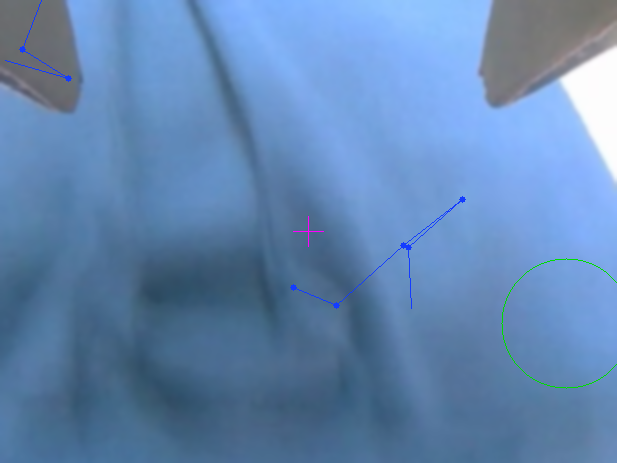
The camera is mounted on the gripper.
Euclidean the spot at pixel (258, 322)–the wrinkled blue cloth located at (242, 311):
0.5 centimetres
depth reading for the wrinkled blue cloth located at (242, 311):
17.0 centimetres
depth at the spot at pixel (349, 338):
17.2 centimetres
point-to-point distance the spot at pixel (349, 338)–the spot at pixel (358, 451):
2.6 centimetres
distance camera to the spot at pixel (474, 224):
19.4 centimetres
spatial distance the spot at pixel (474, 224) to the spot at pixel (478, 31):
7.3 centimetres
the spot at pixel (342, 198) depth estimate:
18.9 centimetres
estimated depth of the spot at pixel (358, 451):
16.0 centimetres
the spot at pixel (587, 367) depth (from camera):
18.0 centimetres
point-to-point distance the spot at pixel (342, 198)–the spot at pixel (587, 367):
7.4 centimetres
